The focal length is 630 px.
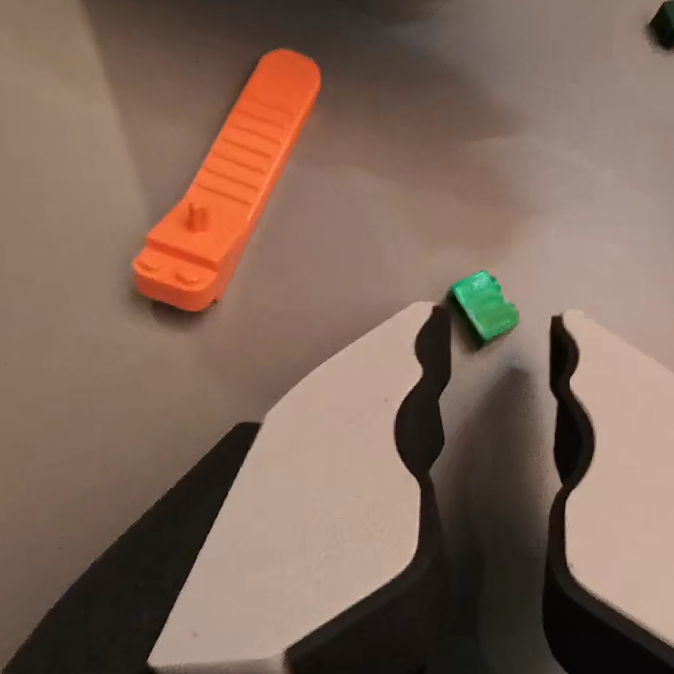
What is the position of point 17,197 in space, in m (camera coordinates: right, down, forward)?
(-0.067, -0.031, 0.165)

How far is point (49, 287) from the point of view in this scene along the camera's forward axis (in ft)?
0.52

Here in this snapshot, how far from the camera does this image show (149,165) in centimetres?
16.8

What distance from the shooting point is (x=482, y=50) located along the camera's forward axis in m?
0.18

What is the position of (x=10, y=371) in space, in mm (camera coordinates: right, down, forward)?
(-64, 8, 153)

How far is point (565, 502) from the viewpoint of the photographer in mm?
75

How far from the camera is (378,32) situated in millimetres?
180

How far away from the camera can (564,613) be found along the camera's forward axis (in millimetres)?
67

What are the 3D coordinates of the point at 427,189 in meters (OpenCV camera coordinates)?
(0.025, -0.038, 0.165)

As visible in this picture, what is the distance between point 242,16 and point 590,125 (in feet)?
0.32

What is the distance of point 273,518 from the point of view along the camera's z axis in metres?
0.08

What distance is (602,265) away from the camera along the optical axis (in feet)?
0.51

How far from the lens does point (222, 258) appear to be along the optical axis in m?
0.15
